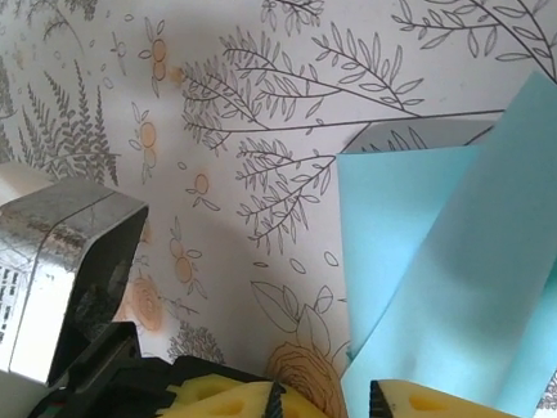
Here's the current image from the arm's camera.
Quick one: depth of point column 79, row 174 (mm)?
~286 millimeters
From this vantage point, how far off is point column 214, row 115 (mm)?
~189 millimeters
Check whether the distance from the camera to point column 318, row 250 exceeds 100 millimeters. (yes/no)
yes
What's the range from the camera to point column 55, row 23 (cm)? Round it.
~28 centimeters
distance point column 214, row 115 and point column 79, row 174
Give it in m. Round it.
~0.13 meters
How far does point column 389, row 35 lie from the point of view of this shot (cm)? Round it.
~13 centimeters
